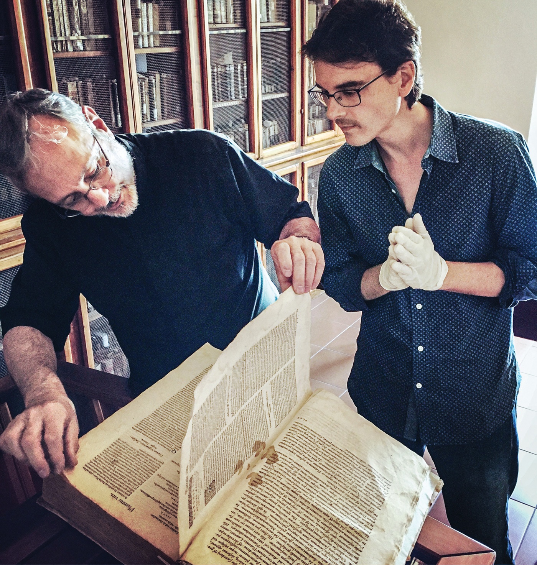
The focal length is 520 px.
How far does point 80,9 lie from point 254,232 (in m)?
1.38

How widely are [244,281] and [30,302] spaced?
1.68 feet

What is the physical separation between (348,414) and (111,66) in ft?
6.46

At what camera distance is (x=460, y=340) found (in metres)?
1.13

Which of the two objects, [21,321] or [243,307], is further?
[243,307]

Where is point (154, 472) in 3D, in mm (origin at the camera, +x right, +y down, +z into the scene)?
(-171, 284, 776)

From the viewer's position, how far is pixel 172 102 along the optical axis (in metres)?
2.54

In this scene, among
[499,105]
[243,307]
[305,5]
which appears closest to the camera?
[243,307]

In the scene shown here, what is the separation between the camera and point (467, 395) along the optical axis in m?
1.15

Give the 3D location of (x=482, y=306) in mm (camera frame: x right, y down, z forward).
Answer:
(465, 51, 1127)

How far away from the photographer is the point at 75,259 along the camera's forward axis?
1.23 metres

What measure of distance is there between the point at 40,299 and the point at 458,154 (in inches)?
38.1

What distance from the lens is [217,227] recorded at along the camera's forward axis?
1312 mm

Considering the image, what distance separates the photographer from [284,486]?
0.73m

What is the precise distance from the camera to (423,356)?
3.76 ft

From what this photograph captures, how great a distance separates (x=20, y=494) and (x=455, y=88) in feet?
13.0

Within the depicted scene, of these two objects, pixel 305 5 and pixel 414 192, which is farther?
pixel 305 5

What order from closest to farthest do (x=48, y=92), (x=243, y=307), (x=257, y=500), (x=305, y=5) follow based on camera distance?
1. (x=257, y=500)
2. (x=48, y=92)
3. (x=243, y=307)
4. (x=305, y=5)

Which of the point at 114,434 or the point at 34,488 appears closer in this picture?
the point at 114,434

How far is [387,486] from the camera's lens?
75cm

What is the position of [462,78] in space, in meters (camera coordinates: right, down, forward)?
(1.46, -1.53, 3.89)

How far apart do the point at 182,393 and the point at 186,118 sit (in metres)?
2.02

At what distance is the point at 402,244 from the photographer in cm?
97
